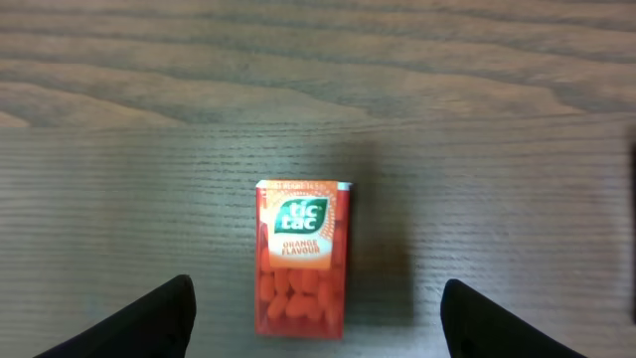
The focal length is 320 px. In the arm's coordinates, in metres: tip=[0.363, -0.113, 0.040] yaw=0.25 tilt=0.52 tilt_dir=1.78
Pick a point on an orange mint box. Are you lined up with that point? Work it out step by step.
Orange mint box: at (301, 205)
Where the gripper would land: (315, 274)
Error right in the image ~ -0.005 m
Error up in the image ~ 0.027 m
Image right, in the arm's axes = (cos(yaw), sin(yaw)) = (cos(0.25), sin(0.25)) = (0.969, 0.247)
Image up, in the arm's axes = (-sin(yaw), cos(yaw)) = (-0.247, 0.969)
Move = error right * image right + error up * image up = -0.005 * (0.969, 0.247) + 0.027 * (-0.247, 0.969) = (-0.012, 0.025) m
New position = tip + move = (0.363, -0.113) + (-0.012, 0.025) = (0.351, -0.088) m
Length of the move = sqrt((-0.012)**2 + 0.025**2) = 0.028 m
Lined up (within 0.02 m)? 0.028 >= 0.02, so no
